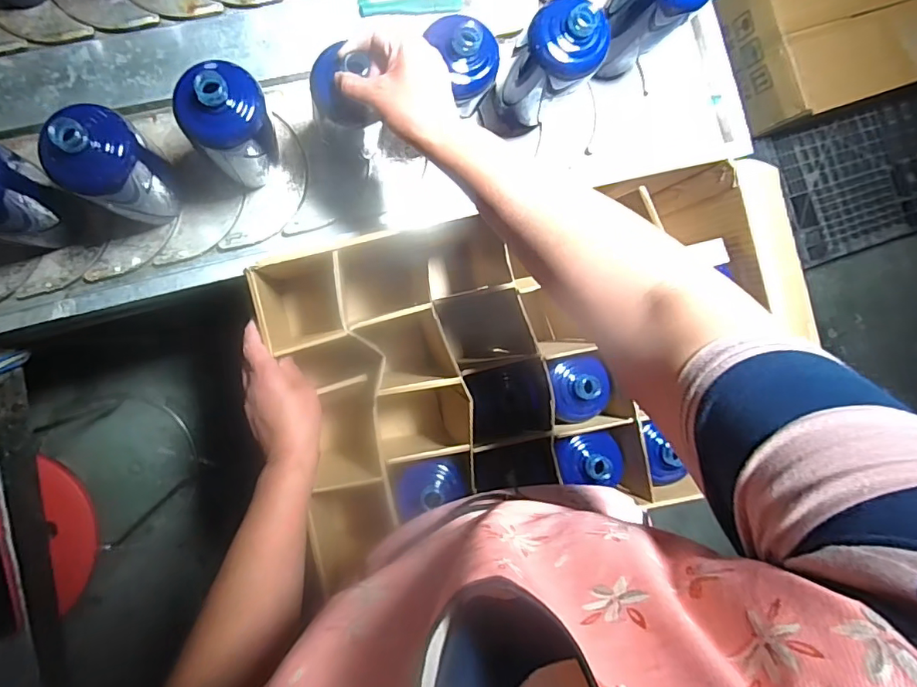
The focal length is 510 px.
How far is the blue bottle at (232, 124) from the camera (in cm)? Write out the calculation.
Endpoints: (180, 76), (278, 162)
True size ≈ 13.4 cm
Apparent size = √((278 - 180)² + (162 - 76)²) = 130 px
Distance from the camera = focal length · true size / apparent size = 510 · 13.4 / 130 = 52.6 cm
